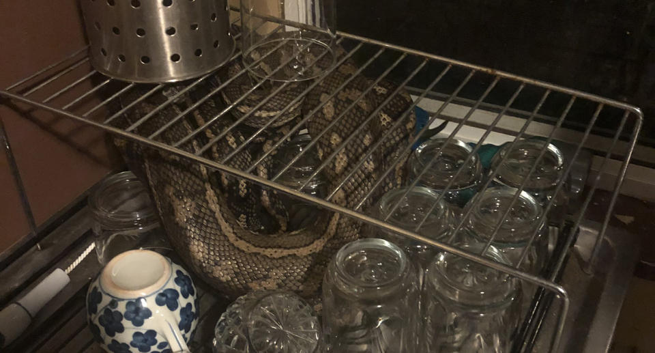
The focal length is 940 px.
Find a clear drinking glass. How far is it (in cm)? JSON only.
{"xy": [267, 325], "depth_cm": 71.5}
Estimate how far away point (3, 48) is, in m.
0.799
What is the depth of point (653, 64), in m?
0.866
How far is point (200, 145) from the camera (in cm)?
88.5
